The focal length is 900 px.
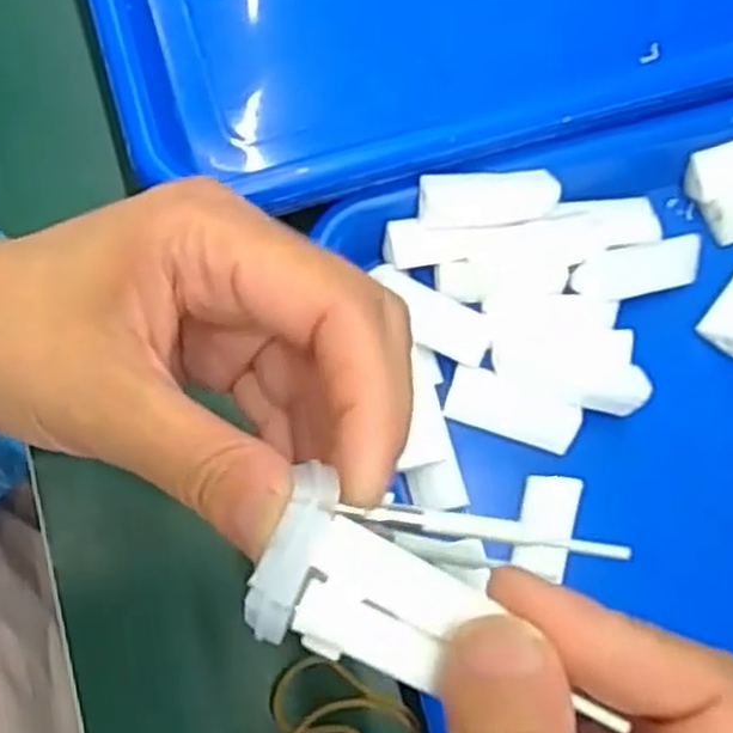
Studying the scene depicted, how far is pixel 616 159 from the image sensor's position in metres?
0.346

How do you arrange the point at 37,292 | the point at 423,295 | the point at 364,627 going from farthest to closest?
the point at 423,295 → the point at 37,292 → the point at 364,627

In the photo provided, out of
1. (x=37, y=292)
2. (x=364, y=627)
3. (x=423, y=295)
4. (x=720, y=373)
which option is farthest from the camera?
(x=720, y=373)

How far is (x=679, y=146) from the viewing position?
0.348 meters

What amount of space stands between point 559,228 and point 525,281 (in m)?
0.021

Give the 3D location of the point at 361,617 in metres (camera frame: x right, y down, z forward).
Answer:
(-0.001, 0.048, 0.171)

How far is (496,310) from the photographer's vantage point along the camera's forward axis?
1.096 feet

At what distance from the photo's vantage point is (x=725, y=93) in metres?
0.340

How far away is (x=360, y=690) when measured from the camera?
30.7 cm

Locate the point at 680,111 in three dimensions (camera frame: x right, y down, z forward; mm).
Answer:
(110, -90, 340)

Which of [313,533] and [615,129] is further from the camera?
[615,129]

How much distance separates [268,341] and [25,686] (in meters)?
0.205

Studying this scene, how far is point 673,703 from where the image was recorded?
159mm

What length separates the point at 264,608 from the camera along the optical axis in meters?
0.172

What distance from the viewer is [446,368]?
0.329m

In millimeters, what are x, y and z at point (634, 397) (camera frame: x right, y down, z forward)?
(90, 11, 317)

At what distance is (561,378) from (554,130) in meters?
0.087

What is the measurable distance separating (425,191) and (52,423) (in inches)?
7.13

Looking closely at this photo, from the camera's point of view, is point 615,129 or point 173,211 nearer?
point 173,211

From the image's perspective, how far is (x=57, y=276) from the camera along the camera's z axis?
0.638 feet

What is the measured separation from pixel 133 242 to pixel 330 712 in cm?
18.9

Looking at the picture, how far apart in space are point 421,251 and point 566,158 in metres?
0.062
